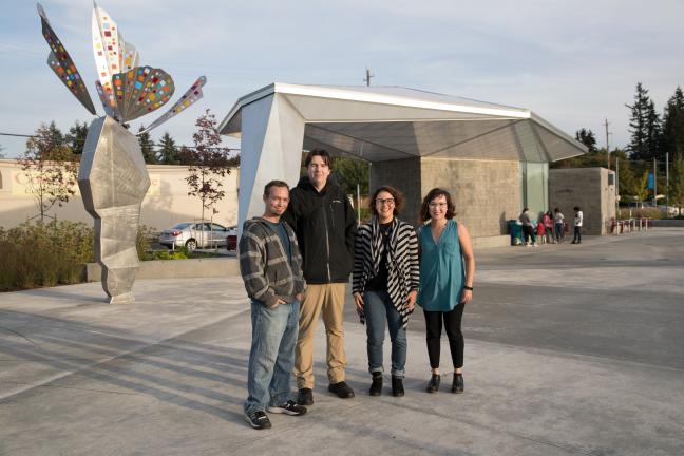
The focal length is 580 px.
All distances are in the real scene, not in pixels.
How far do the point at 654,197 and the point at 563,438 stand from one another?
60.3 metres

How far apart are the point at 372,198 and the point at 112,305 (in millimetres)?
6269

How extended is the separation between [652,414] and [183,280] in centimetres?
1064

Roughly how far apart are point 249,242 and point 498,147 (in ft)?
56.2

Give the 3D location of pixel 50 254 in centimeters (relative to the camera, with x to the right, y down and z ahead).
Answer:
(-618, 57, 1234)

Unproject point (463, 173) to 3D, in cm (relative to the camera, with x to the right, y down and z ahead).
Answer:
(458, -204, 2191)

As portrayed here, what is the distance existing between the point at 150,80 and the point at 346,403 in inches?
299

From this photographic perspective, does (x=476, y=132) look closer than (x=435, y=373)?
No

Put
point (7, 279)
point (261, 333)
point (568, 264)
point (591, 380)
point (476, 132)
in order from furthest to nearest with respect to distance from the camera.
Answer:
point (476, 132) → point (568, 264) → point (7, 279) → point (591, 380) → point (261, 333)

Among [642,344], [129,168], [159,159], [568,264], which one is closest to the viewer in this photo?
[642,344]

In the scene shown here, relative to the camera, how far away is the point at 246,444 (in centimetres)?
357

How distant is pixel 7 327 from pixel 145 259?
6.84 meters

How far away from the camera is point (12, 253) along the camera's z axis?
12.0m

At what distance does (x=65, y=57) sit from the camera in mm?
9594

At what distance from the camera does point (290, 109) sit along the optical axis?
1240cm

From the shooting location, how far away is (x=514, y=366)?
522 cm

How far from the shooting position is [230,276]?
13773 millimetres

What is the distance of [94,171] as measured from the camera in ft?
30.1

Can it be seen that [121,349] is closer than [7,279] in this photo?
Yes

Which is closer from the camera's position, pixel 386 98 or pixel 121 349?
pixel 121 349

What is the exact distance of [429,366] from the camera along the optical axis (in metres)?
5.34

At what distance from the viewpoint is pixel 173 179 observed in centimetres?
3198

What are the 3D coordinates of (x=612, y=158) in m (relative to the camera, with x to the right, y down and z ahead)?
(34.59, -8.83, 74.44)
